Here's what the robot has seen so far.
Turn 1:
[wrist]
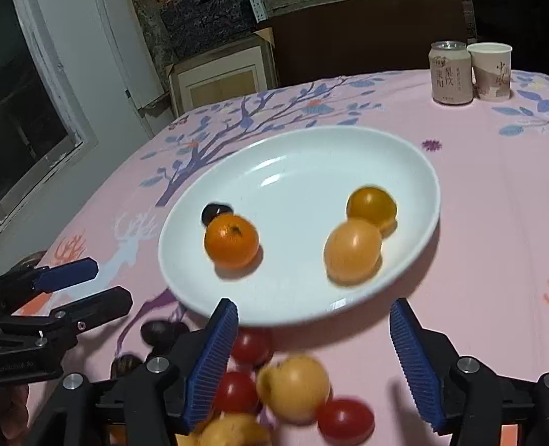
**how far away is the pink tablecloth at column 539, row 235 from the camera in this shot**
180 mm

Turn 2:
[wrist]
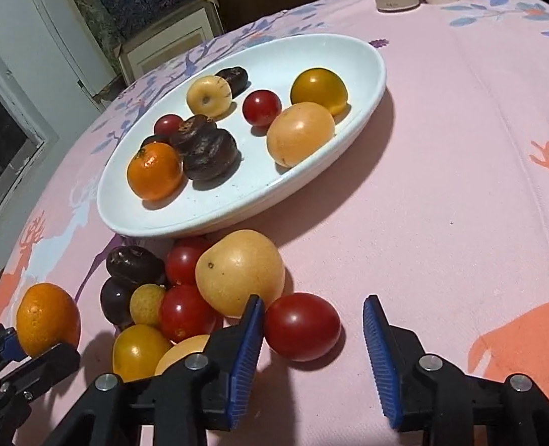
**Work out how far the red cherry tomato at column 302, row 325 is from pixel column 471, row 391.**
63 mm

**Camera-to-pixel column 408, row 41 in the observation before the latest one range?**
997 mm

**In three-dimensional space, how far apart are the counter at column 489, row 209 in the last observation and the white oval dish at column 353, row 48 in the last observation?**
178 mm

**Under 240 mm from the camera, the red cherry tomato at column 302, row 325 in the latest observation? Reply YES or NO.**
YES

